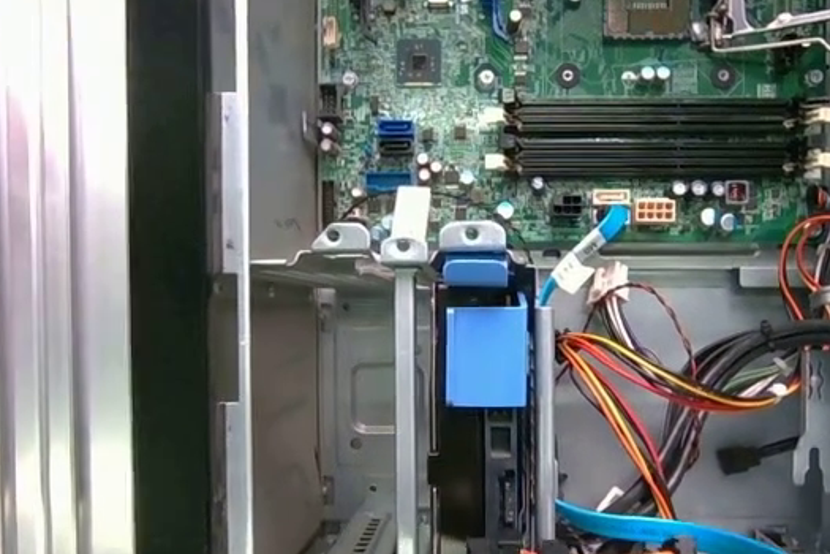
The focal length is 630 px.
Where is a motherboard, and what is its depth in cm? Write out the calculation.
Position in the image: (539, 81)
Endpoints: (320, 93), (822, 93)
Size in the image = 822 − 320 = 502 px
Real size ≈ 24.0 cm
Depth = focal length × real size ÷ size in the image = 630 × 24.0 ÷ 502 = 30.1 cm
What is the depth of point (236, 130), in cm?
15.3
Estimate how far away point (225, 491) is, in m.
0.154
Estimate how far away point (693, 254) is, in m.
0.310
